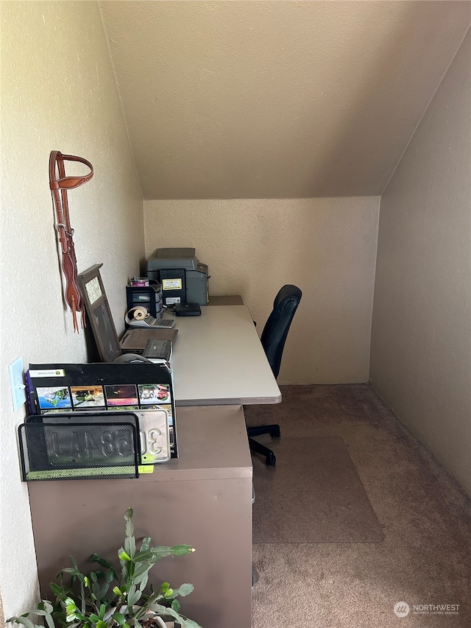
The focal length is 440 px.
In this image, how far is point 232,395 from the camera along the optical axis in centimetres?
151

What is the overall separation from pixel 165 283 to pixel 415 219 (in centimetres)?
156

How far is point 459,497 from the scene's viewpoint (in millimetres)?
2076

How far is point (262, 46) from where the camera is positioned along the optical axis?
1.98m

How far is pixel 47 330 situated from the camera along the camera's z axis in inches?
47.4

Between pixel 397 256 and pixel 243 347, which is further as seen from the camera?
pixel 397 256

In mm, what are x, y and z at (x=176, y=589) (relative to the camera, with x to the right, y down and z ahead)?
(-157, 740, 1171)

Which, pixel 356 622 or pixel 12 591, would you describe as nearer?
pixel 12 591

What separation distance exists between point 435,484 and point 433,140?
5.87 ft

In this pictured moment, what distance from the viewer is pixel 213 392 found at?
1.54 meters

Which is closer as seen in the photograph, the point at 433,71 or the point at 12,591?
the point at 12,591

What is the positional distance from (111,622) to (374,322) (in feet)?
8.91

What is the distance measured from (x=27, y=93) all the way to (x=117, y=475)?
3.26 feet

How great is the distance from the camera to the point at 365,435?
8.78ft

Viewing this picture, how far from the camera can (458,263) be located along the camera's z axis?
6.95ft

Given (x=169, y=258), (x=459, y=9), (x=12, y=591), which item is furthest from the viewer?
(x=169, y=258)

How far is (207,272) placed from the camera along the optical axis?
3.16 metres

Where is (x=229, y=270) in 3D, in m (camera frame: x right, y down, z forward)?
(-0.04, -0.33, 3.26)

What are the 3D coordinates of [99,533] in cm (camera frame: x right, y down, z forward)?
(-37, 59, 118)

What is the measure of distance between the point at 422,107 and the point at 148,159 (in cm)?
159

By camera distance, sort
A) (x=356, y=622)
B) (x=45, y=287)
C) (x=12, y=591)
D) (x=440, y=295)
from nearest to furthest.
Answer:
(x=12, y=591) → (x=45, y=287) → (x=356, y=622) → (x=440, y=295)

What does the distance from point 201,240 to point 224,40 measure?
1.44 meters

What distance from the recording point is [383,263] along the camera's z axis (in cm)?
312
